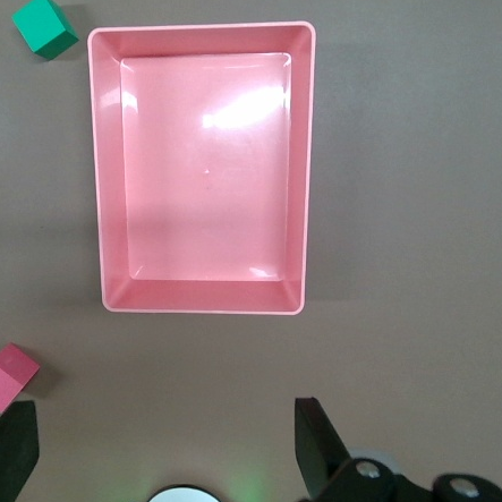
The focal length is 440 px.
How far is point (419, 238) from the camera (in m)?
0.582
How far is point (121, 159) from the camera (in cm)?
58.7
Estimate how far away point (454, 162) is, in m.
0.557
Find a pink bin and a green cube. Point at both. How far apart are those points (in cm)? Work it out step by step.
Pink bin: pixel (201, 108), depth ≈ 56.9 cm
Green cube: pixel (42, 23), depth ≈ 51.5 cm
Offset across the image ≈ 20.7 cm
Depth offset = 56.9 - 51.5 = 5.4 cm
Distance = sqrt(offset across the image^2 + depth offset^2) = sqrt(20.7^2 + 5.4^2) = 21.4 cm
